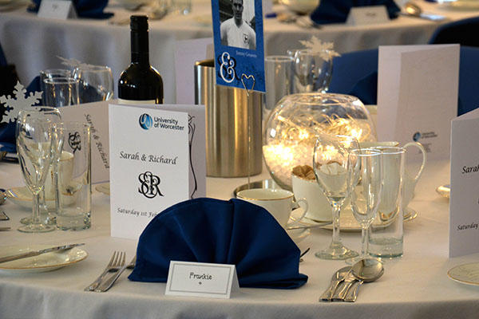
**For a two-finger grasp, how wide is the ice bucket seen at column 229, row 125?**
Roughly 0.3 feet.

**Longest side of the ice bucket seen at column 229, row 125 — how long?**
Roughly 0.7 feet.

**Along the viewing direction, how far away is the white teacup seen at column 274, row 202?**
Roughly 5.3 feet.

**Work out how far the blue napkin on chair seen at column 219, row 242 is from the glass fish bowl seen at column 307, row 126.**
Roughly 1.4 feet.

